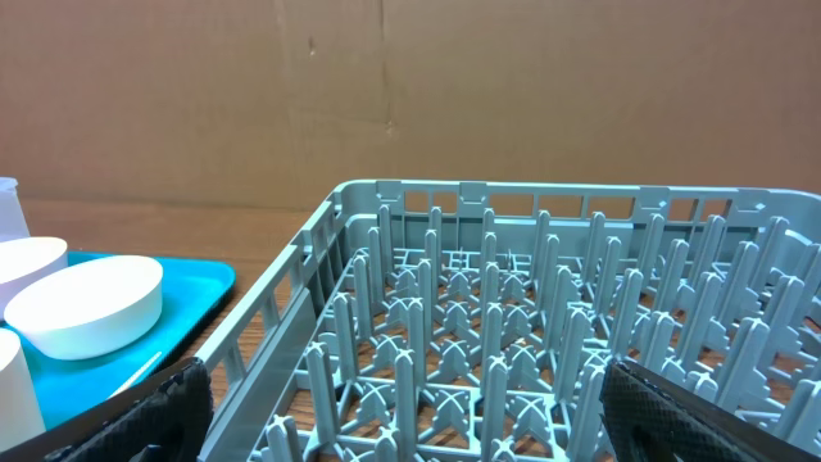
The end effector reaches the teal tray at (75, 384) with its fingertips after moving 11 inches left, 7 inches down and 7 inches forward.
